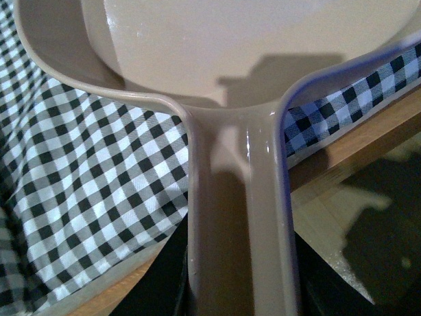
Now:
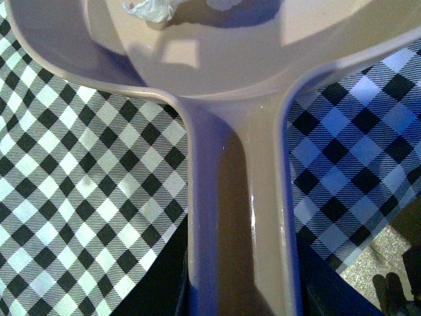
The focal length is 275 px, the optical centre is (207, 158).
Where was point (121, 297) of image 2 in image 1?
[97, 159]
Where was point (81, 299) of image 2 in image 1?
[72, 160]
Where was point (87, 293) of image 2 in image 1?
[77, 156]
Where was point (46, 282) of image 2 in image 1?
[55, 143]
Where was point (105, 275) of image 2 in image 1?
[93, 146]
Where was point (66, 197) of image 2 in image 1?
[88, 97]
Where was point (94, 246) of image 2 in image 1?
[93, 127]
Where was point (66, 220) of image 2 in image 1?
[83, 110]
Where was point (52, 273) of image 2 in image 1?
[61, 140]
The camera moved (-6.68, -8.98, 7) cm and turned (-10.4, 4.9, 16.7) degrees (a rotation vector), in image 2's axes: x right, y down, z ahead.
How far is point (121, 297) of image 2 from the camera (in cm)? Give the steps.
Same point in image 1: (97, 159)
Lens distortion: small
With the camera's turn undone = (97, 159) rotated by (10.4, -4.9, -16.7) degrees = (66, 145)
Shift in y = 145 - 297 = -152 px
Pixels from centre = 145 - 158 = -13 px
Depth = (focal length * move down - pixels from centre * move ahead) / shift = (275 * (-8.98) - (-13) * 7) / (-152) = (-2469.5 - (-91)) / (-152) = -2378.5 / (-152) = 15.6 cm
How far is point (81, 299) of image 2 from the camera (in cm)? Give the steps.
Same point in image 1: (72, 160)
Lens distortion: small
With the camera's turn undone = (72, 160) rotated by (10.4, -4.9, -16.7) degrees = (41, 154)
Shift in y = 154 - 299 = -145 px
Pixels from centre = 154 - 158 = -4 px
Depth = (focal length * move down - pixels from centre * move ahead) / shift = (275 * (-8.98) - (-4) * 7) / (-145) = (-2469.5 - (-28)) / (-145) = -2441.5 / (-145) = 16.8 cm
